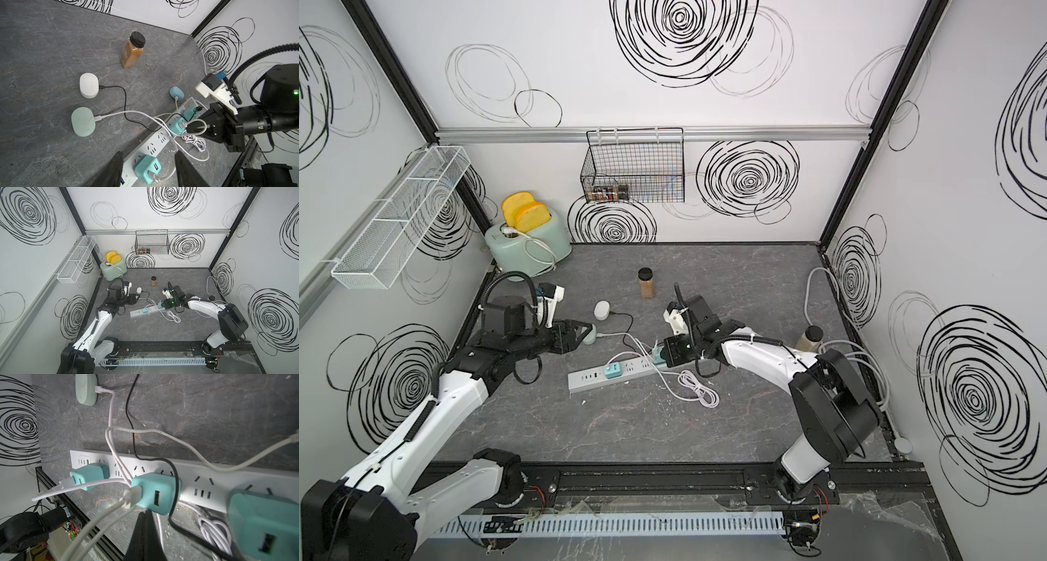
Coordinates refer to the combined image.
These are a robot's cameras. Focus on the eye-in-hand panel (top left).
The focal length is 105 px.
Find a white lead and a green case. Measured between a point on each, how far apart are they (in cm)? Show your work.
White lead: at (206, 125), depth ≈ 24.8 cm
Green case: at (83, 122), depth ≈ 21.8 cm
Gap across the image ≈ 27.3 cm
Depth gap = 24.8 - 21.8 = 3.0 cm
Distance = √(gap across the image² + depth gap²) = √(27.3² + 3.0²) = 27.5 cm
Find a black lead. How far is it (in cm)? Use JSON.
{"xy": [125, 103], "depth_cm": 30.8}
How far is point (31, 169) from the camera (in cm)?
17.9
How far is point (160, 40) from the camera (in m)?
0.54
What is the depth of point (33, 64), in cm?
23.7
